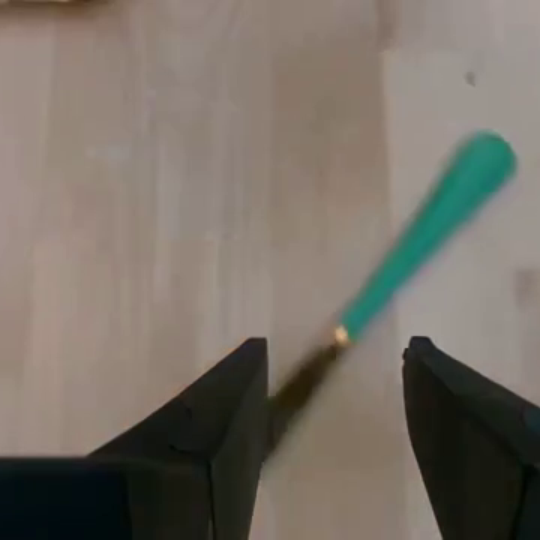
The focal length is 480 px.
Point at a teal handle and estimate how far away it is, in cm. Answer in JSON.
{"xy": [483, 164], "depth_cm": 19.4}
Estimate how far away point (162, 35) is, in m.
0.202
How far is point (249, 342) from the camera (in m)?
0.100
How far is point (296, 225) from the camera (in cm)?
19.1
